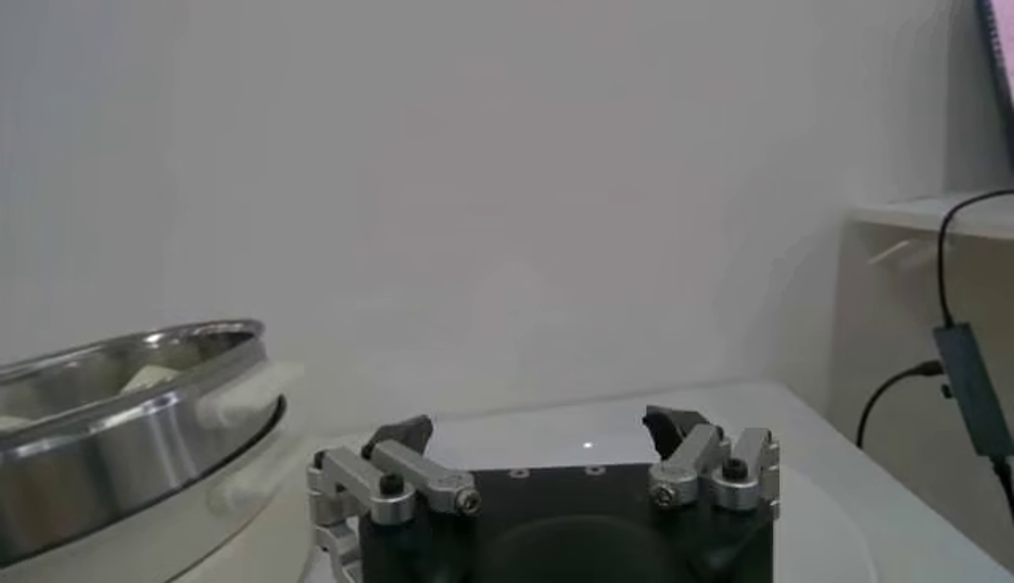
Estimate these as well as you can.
Prompt: The white handle at (x=251, y=393) — how long is it? Answer in mm.
Response: approx. 94 millimetres

